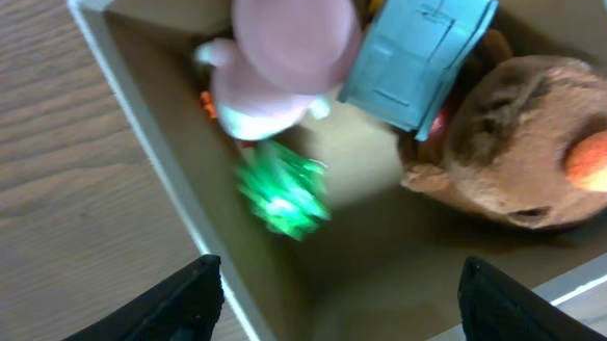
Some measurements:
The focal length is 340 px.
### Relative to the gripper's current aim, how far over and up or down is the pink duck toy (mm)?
19 millimetres to the left; 46 millimetres up.

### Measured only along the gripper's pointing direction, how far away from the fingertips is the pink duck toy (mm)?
76 millimetres.

